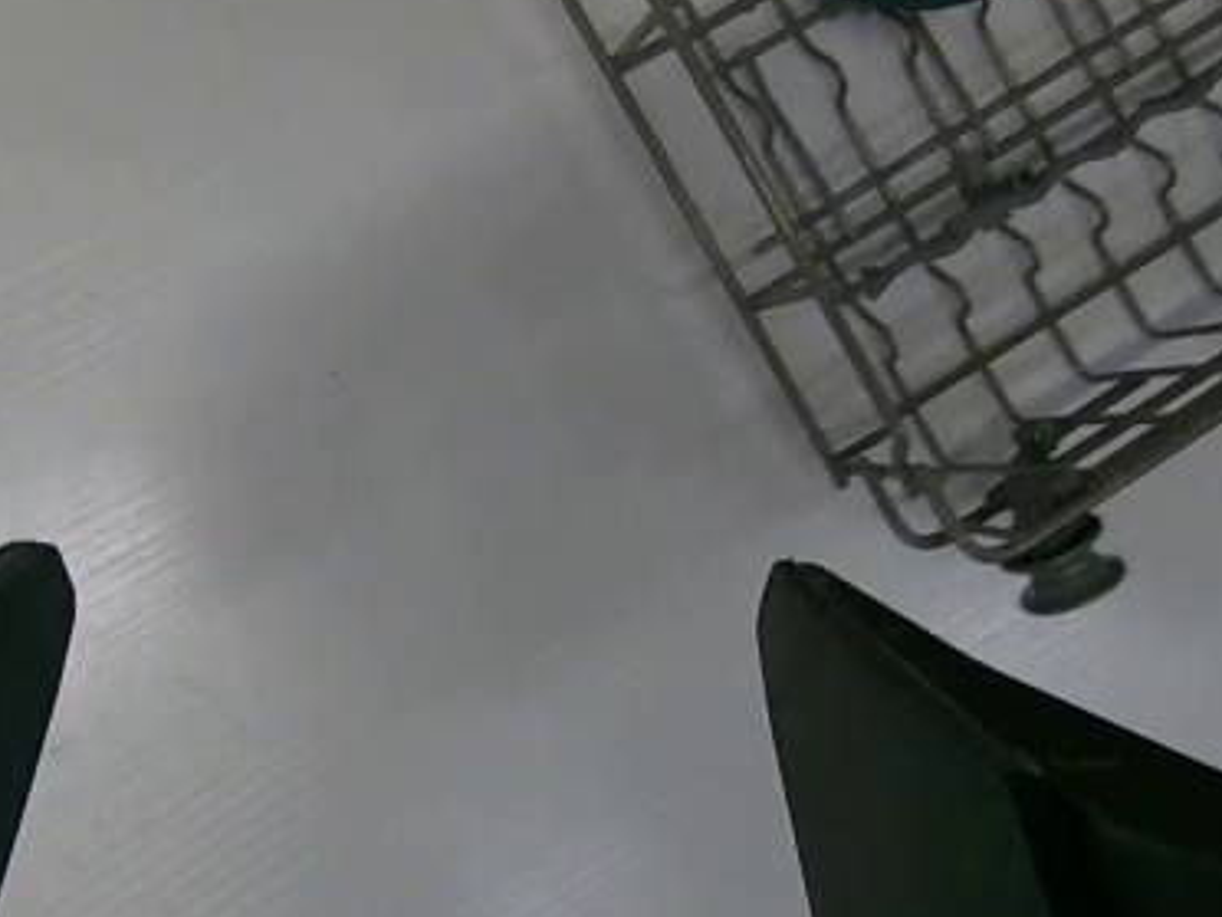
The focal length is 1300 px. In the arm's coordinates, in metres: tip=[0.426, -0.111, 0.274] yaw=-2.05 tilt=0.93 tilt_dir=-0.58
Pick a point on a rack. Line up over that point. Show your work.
Rack: at (1023, 235)
Spot straight below the gripper: (328, 519)
Gap right in the picture ≈ 0.230 m
Gap up in the picture ≈ 0.095 m
Picture right, in the arm's axes = (cos(yaw), sin(yaw)) = (cos(-2.05), sin(-2.05)) = (-0.461, -0.887)
Picture up, in the arm's axes = (-sin(yaw), cos(yaw)) = (0.887, -0.461)
Move = gap right × picture right + gap up × picture up = 0.230 × (-0.461, -0.887) + 0.095 × (0.887, -0.461) = (-0.022, -0.248) m
New position = tip + move = (0.426, -0.111) + (-0.022, -0.248) = (0.404, -0.359) m
Length of the move = √((-0.022)² + (-0.248)²) = 0.249 m
Lined up before moving (within 0.02 m)? 0.249 ≥ 0.02, so no
